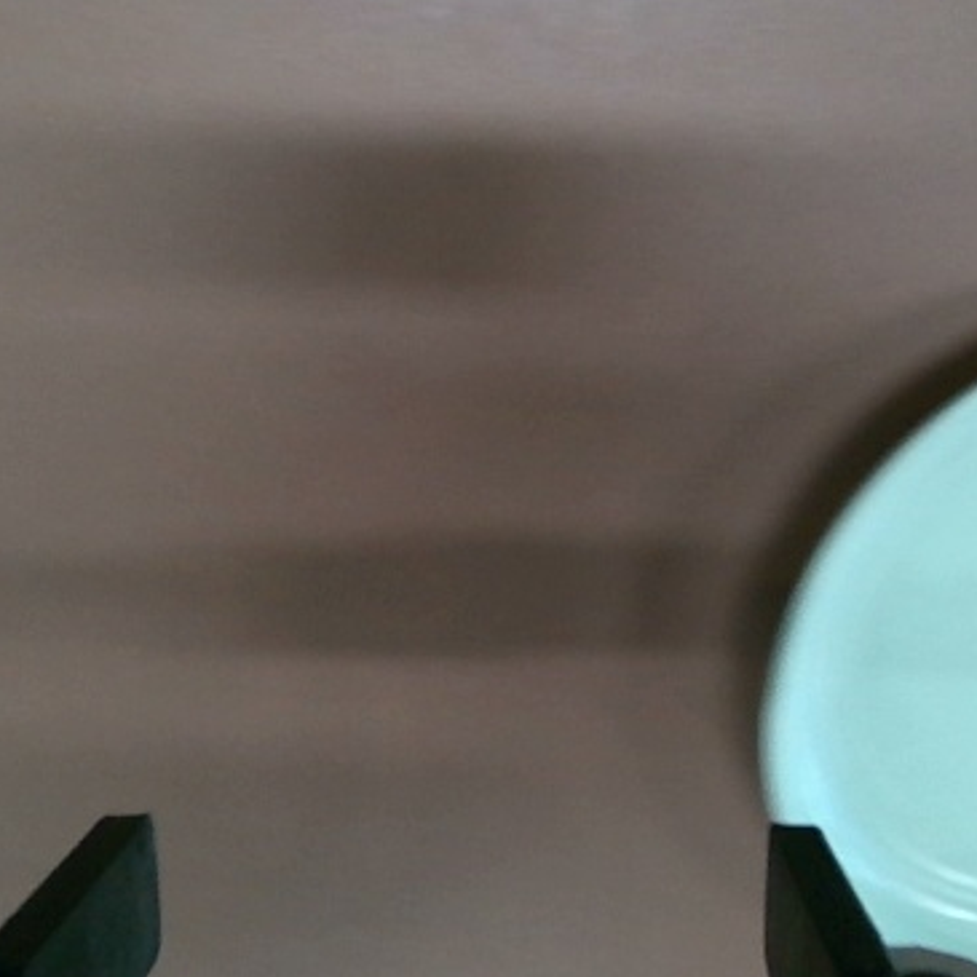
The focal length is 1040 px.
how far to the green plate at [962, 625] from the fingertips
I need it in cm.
~15.0 centimeters
